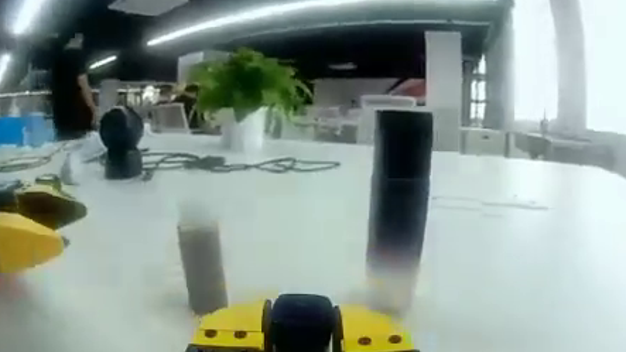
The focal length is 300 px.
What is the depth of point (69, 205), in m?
0.123
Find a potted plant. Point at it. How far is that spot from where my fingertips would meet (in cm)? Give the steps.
Where the fingertips would meet: pixel (340, 282), depth ≈ 12.8 cm
Potted plant: pixel (246, 84), depth ≈ 79.3 cm
Forward = object depth - fingertip depth = 79.3 - 12.8 = 66.5 cm
Right of the fingertips ≈ -20.0 cm
Down from the fingertips ≈ -26.6 cm
Total distance = sqrt(forward^2 + right^2 + down^2) = sqrt(66.5^2 + (-20.0)^2 + (-26.6)^2) = 74.4 cm
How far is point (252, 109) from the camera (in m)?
0.830
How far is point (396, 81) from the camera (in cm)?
493.9
